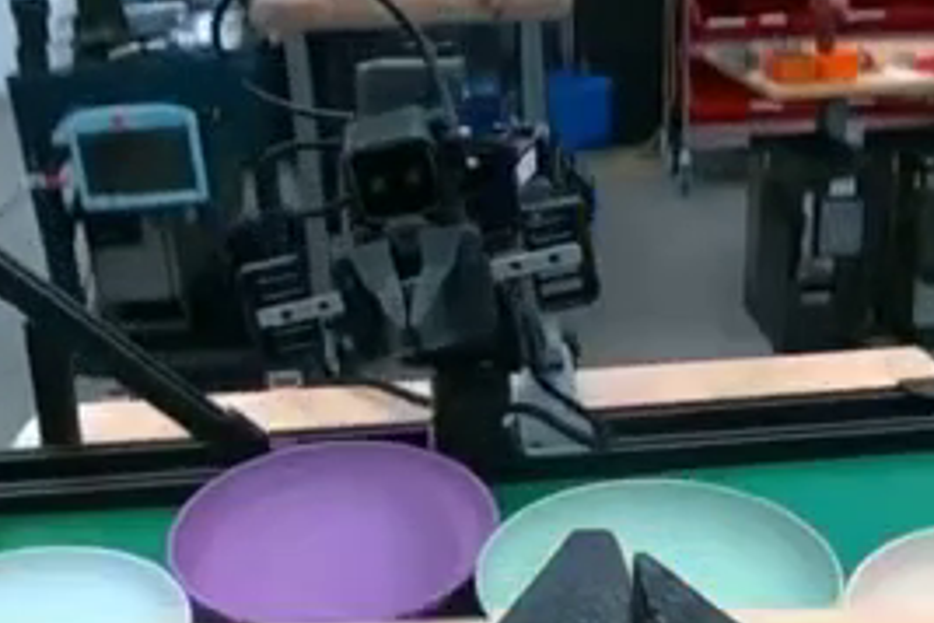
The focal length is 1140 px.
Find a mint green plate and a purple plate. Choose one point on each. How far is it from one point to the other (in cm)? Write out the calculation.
Mint green plate: at (729, 540), depth ≈ 66.0 cm
Purple plate: at (334, 533), depth ≈ 68.7 cm
Offset across the image ≈ 23.4 cm
Depth offset = 68.7 − 66.0 = 2.7 cm
Straight-line distance = √(offset across the image² + depth offset²) = √(23.4² + 2.7²) = 23.6 cm
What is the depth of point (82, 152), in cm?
252.6
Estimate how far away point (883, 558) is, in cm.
61.0
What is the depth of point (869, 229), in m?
2.934
